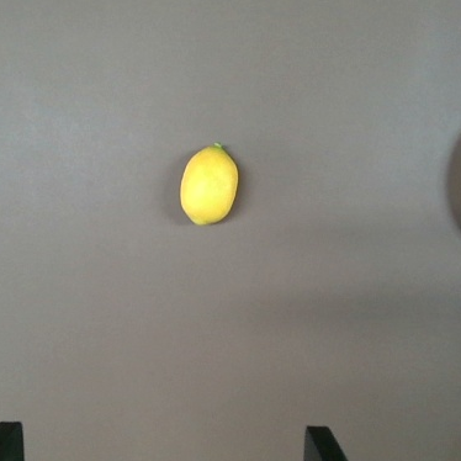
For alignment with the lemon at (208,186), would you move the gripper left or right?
right
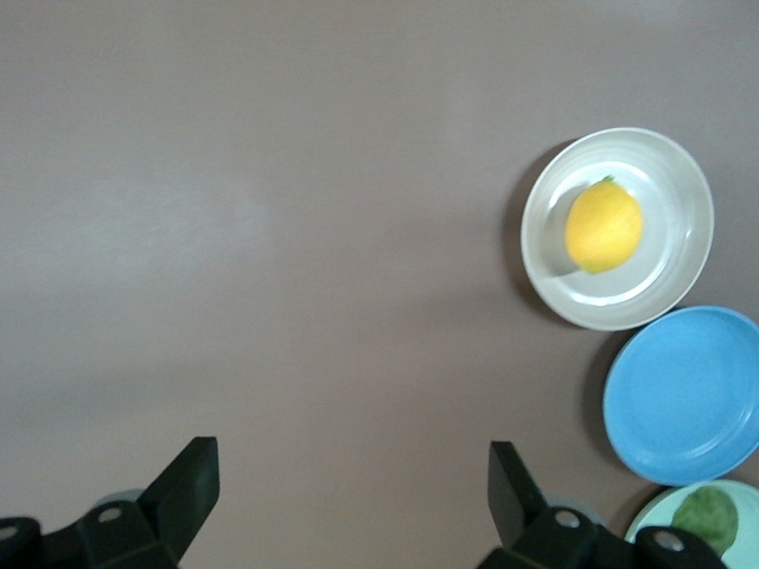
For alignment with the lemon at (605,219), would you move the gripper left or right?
right
